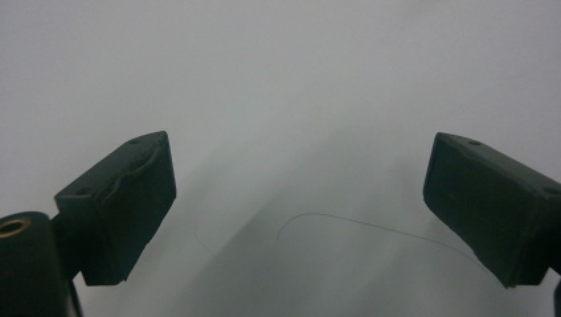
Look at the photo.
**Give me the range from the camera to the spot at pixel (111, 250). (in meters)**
0.067 m.

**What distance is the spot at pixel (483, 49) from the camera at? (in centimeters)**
14.5 cm.

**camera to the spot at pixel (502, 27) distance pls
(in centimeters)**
15.1 cm.

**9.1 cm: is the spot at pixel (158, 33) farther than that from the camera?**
Yes.

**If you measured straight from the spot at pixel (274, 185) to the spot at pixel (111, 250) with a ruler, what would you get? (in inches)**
2.8 in.

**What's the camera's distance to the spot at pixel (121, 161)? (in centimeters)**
7.5 cm.

